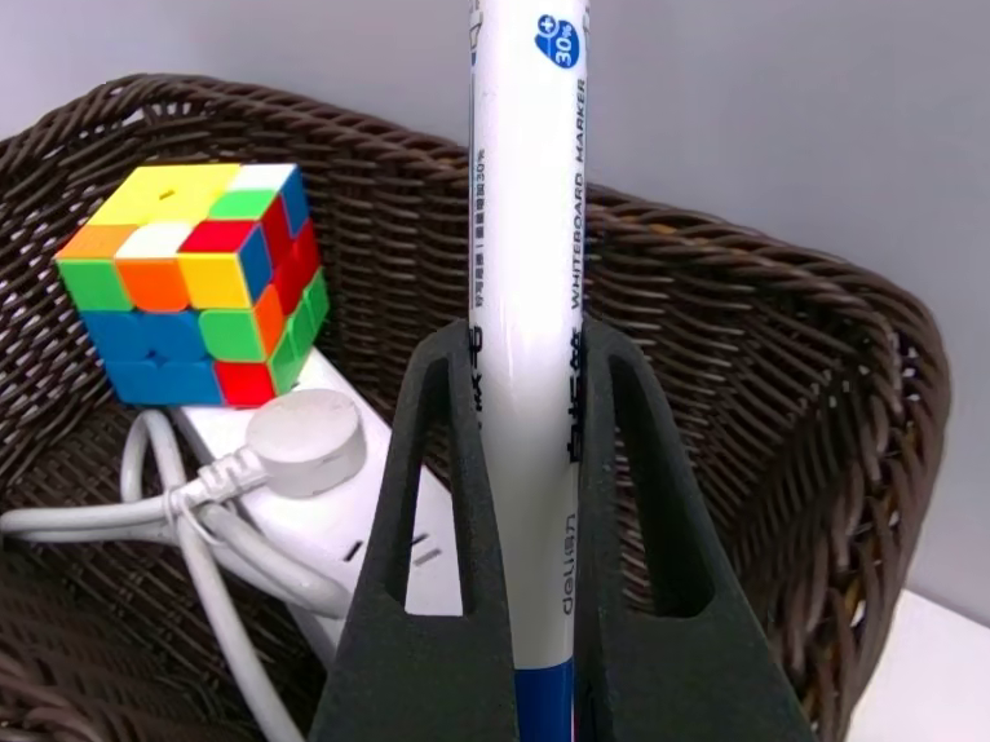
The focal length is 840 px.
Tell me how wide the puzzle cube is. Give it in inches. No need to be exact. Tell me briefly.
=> Probably around 3 in.
